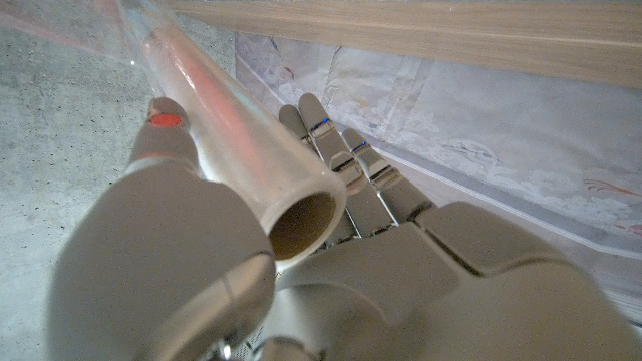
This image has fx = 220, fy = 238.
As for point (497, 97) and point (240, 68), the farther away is point (240, 68).
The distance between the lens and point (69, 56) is 64 cm.
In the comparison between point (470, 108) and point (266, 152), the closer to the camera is point (266, 152).
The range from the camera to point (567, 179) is 37 cm.
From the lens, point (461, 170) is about 45 cm away.
